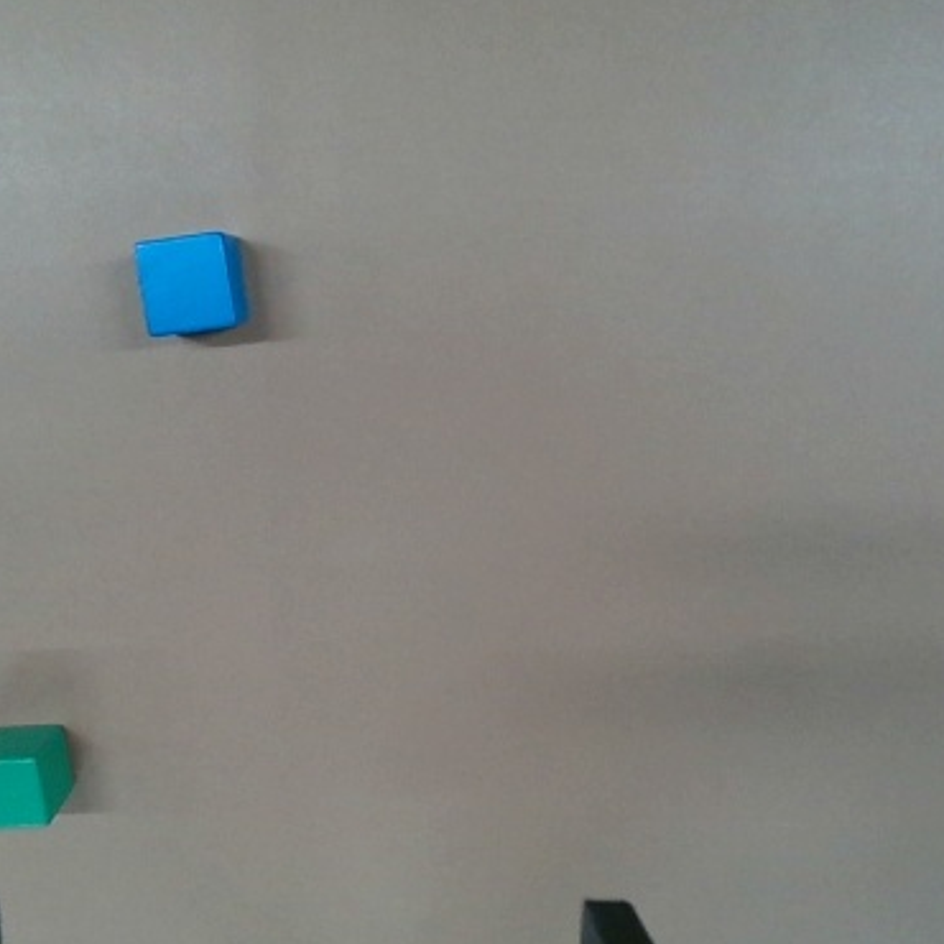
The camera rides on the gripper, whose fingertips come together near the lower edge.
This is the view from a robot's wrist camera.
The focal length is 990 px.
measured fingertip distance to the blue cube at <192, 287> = 16.8 in
